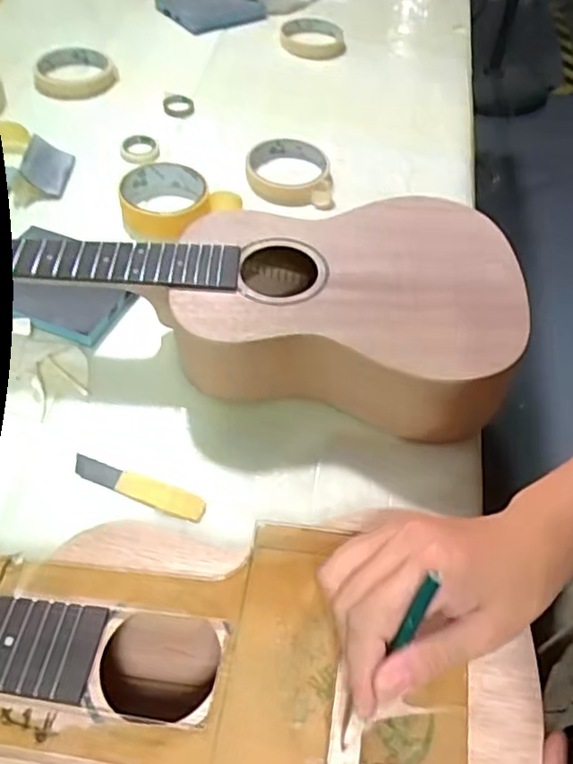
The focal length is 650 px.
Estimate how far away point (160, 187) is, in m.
0.612
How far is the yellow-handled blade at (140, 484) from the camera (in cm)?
46.0
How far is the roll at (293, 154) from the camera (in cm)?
67.6
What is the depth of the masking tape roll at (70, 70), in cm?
75.9
